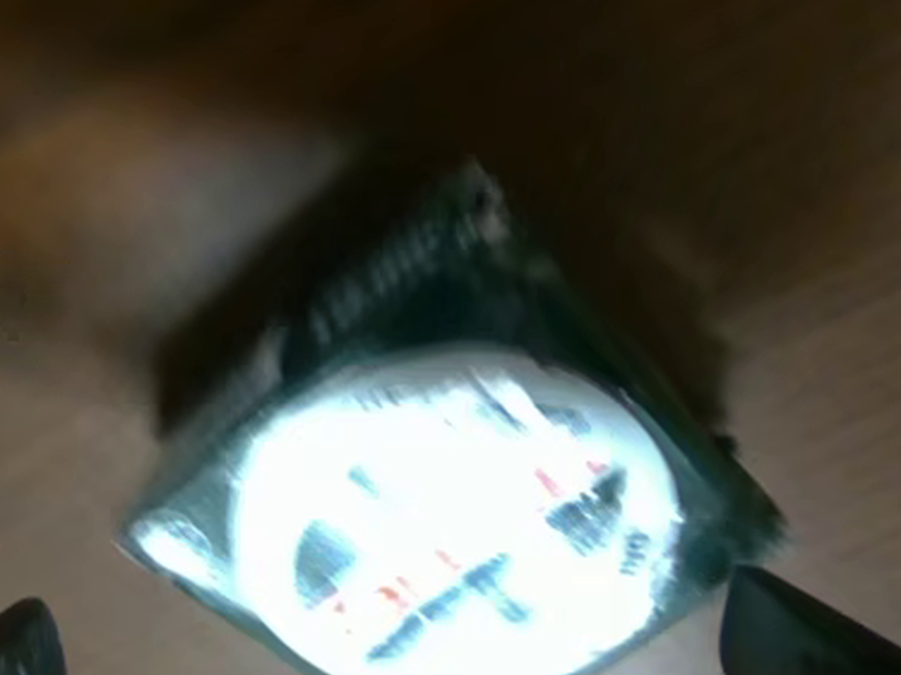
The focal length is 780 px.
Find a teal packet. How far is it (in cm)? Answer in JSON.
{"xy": [452, 505], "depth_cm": 9.5}
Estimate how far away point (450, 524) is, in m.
0.10
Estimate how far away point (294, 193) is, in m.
0.10
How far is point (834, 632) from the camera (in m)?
0.08
